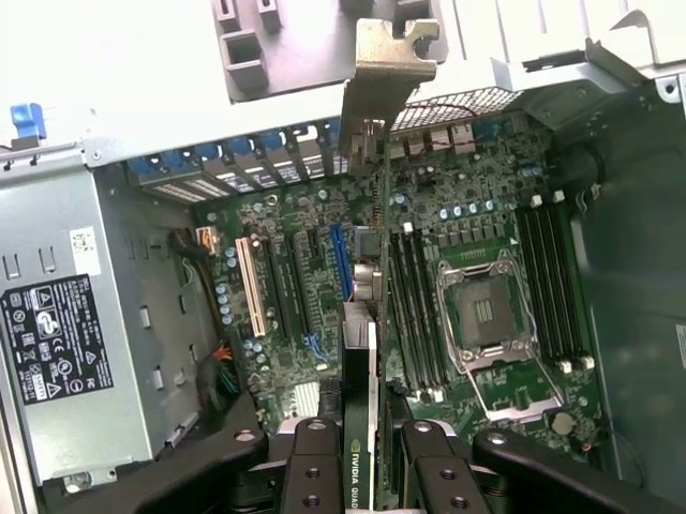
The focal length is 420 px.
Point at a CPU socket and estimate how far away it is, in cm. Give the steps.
Location: (487, 318)
Edge pixels: (469, 267), (520, 421)
Apparent span = sqrt((520 - 469)^2 + (421 - 267)^2) = 162 px
Actual span: about 13.1 cm
Distance from the camera = focal length * actual span / apparent span = 420 * 13.1 / 162 = 34.0 cm
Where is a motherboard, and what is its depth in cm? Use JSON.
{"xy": [489, 348], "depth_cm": 37.3}
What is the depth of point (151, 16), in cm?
38.8
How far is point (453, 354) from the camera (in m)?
0.375
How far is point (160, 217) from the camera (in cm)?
30.5
